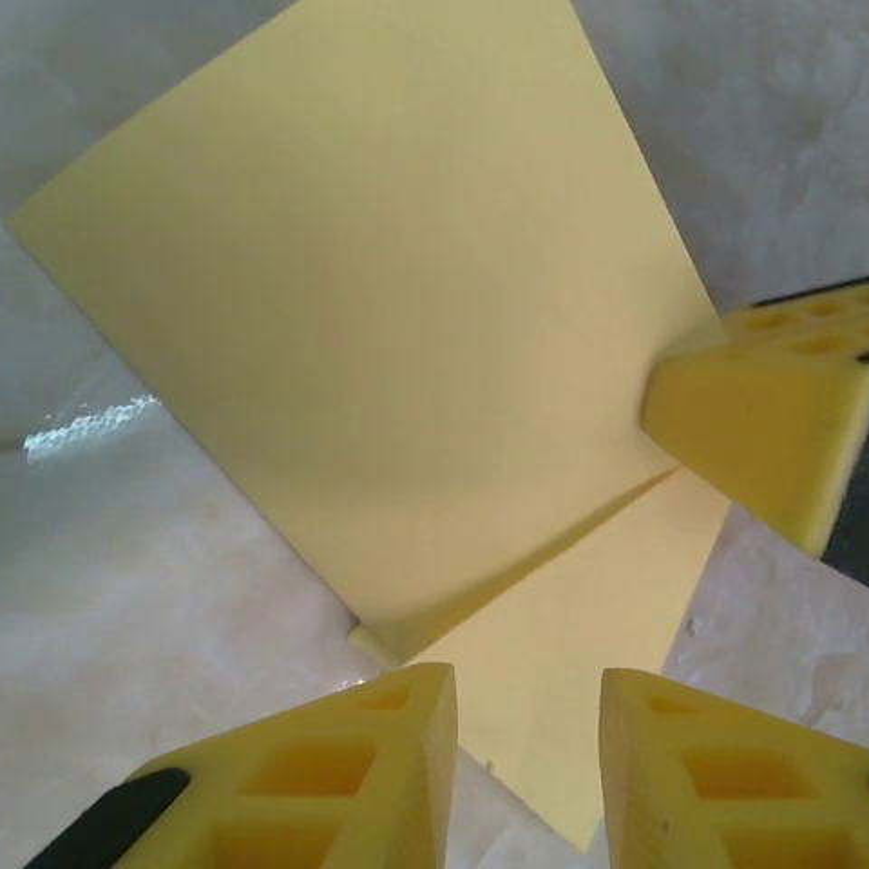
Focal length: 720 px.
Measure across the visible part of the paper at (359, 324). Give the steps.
Physical size: about 9.4 cm
Endpoints: (200, 441), (626, 129)
Apparent size = sqrt((626 - 200)^2 + (441 - 129)^2) = 528 px
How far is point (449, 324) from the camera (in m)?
0.12
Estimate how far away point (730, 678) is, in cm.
24.5
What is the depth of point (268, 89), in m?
0.10
